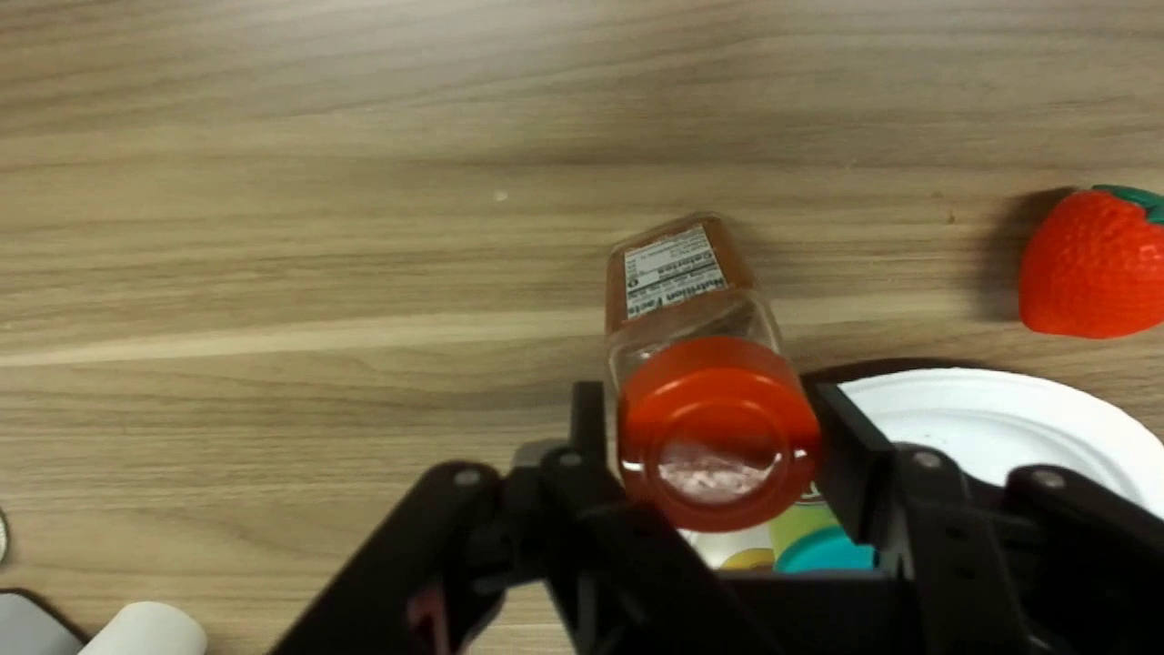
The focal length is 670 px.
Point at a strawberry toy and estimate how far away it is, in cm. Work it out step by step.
Location: (1093, 257)
Edges: (1091, 188), (1091, 337)
Size in the image = 337 - 188 = 149 px
Real size ≈ 4.5 cm
Depth = focal length * real size / size in the image = 670 * 4.5 / 149 = 20.2 cm
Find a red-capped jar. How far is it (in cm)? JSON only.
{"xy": [717, 421], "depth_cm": 14.2}
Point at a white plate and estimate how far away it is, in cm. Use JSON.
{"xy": [1000, 419], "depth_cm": 24.3}
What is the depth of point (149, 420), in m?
0.276
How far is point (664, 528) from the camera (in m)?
0.096
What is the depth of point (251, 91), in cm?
21.7
